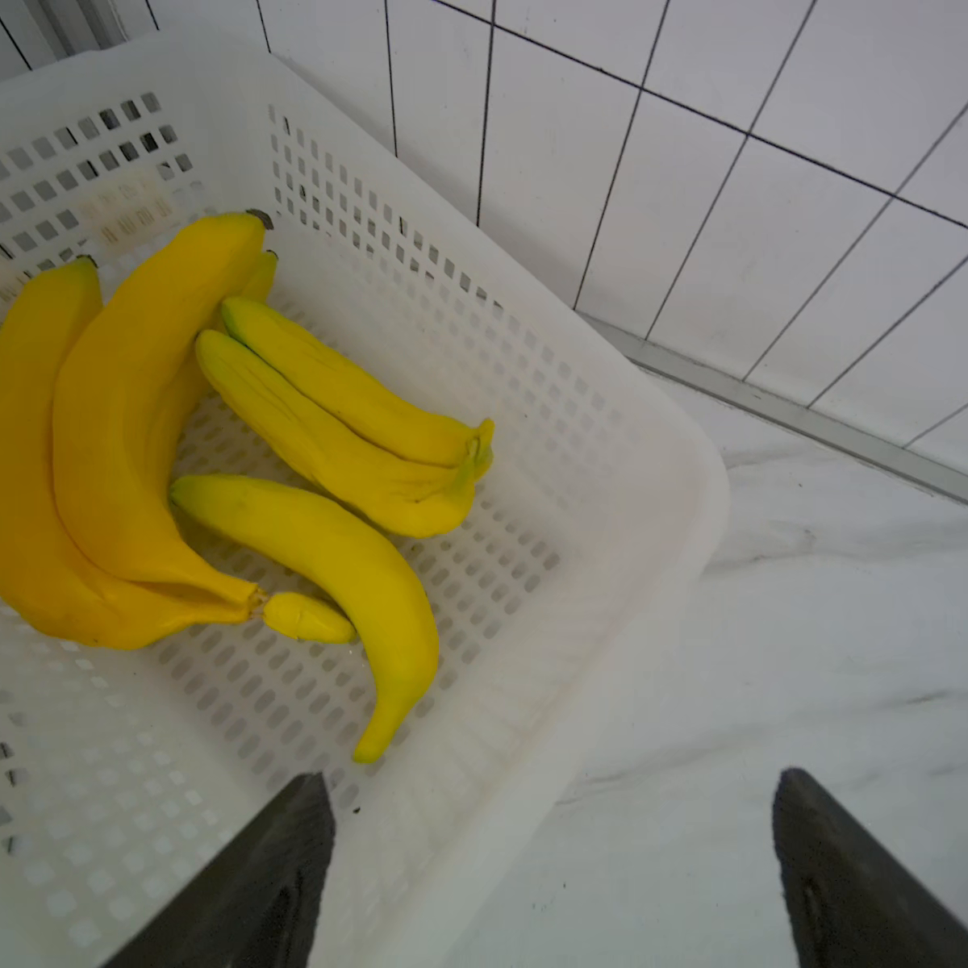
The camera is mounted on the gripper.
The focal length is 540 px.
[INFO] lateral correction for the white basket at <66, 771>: left
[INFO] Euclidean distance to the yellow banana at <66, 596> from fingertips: 21.9 centimeters
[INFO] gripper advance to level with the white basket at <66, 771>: 6.0 centimeters
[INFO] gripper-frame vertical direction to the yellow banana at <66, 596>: down
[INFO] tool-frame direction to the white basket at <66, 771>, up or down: down
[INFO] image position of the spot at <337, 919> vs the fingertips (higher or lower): lower
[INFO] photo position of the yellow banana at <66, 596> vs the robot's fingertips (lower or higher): higher
